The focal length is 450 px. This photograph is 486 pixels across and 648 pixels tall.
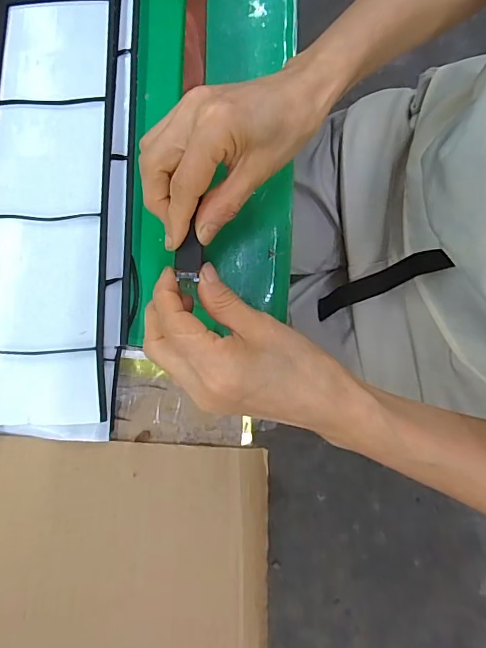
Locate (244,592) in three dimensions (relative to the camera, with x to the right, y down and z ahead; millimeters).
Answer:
(-4, 168, 327)

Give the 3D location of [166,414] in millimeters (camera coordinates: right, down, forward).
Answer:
(-57, 62, 332)

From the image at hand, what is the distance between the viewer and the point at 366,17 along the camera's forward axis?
0.249 metres

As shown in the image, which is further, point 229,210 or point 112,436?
point 112,436

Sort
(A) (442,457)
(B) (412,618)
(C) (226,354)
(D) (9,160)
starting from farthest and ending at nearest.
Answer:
(B) (412,618) > (D) (9,160) > (A) (442,457) > (C) (226,354)

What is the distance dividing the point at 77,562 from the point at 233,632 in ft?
0.355

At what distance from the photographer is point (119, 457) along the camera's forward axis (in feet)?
1.045

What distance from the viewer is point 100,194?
31.8cm

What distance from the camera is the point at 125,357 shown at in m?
0.326

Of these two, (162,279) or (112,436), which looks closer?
(162,279)

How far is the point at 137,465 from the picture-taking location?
1.050ft

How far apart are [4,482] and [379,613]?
0.898m

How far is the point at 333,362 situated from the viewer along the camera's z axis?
0.831 feet

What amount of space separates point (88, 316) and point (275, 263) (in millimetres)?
145

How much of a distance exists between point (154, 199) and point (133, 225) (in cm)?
9.8

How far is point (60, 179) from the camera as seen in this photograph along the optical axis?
31.5 centimetres

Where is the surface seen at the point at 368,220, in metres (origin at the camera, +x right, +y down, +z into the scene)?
(0.120, -0.106, 0.450)

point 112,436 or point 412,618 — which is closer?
point 112,436

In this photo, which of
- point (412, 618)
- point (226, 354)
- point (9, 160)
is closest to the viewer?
point (226, 354)

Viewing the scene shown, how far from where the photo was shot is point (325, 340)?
482 millimetres

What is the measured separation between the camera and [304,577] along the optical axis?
3.263ft

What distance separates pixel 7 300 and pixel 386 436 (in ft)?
0.841

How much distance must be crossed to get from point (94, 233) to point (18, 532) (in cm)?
20.8
